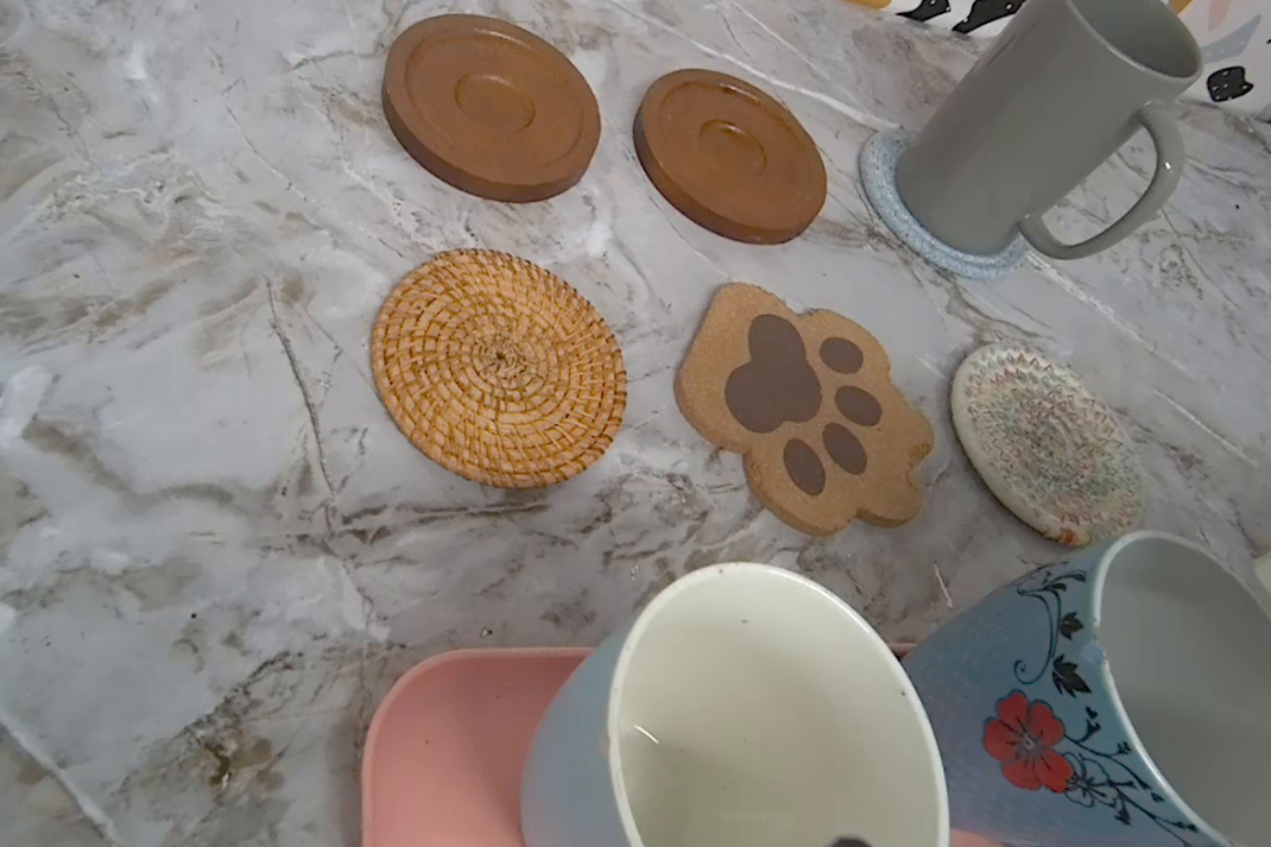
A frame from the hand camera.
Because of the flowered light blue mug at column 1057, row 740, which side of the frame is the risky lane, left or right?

right

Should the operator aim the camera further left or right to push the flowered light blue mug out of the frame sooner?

left

